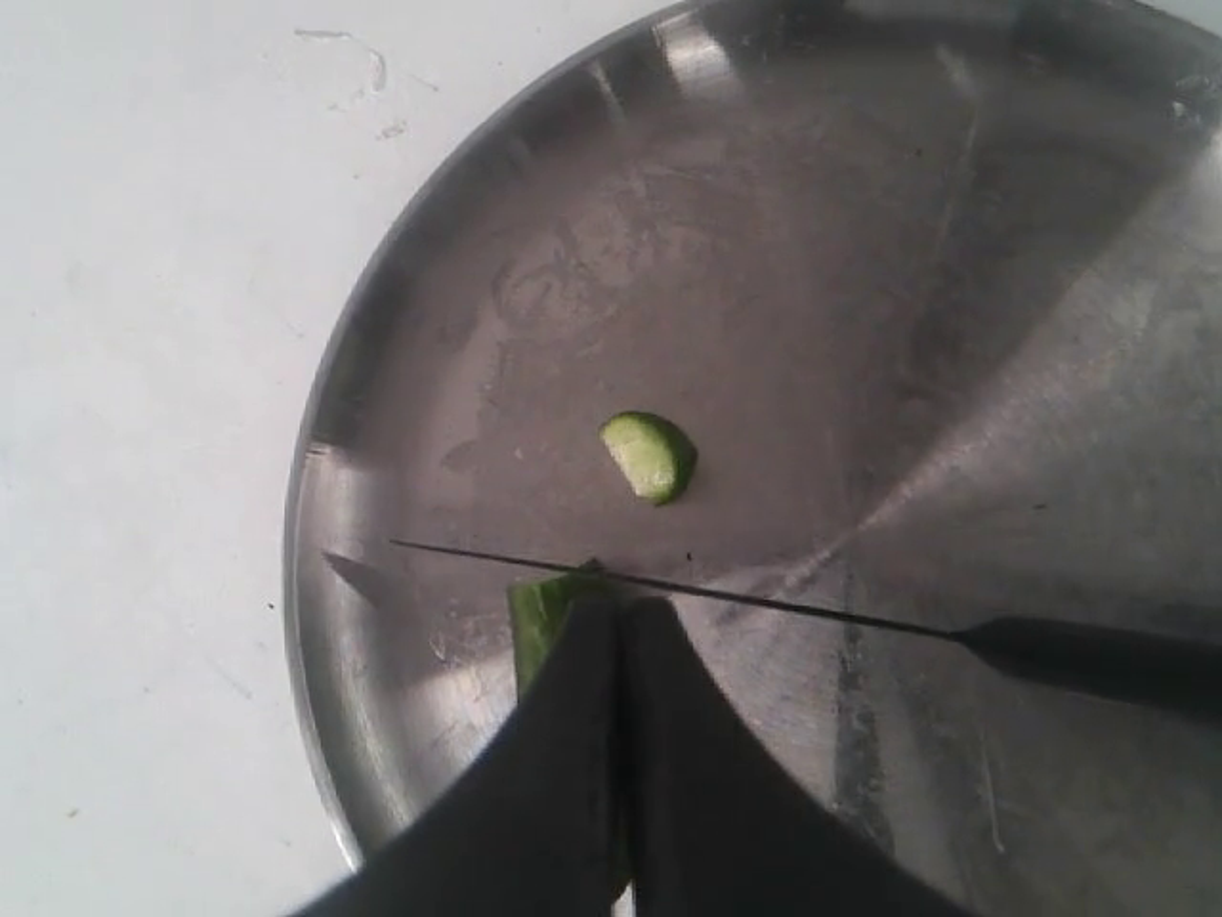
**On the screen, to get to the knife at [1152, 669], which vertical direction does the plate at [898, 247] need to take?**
Down

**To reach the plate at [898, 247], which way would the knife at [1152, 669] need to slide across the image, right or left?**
Left

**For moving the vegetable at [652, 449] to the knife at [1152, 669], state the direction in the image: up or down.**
Down

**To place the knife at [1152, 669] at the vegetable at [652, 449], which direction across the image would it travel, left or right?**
Left

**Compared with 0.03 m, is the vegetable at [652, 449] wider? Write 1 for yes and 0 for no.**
0

